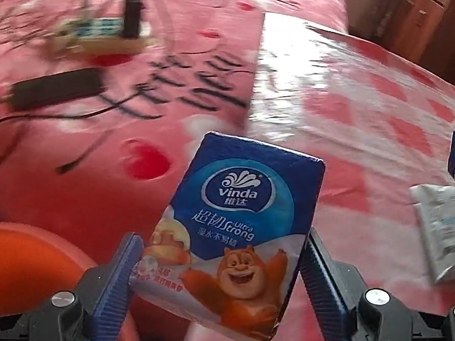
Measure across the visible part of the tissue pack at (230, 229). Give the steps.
True span ≈ 4.9 cm
Edge pixels: (170, 204), (298, 258)
Span in the image = √((298 − 170)² + (258 − 204)²) = 139 px
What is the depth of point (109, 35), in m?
0.478
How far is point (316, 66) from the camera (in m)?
0.371
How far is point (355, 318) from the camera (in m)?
0.070
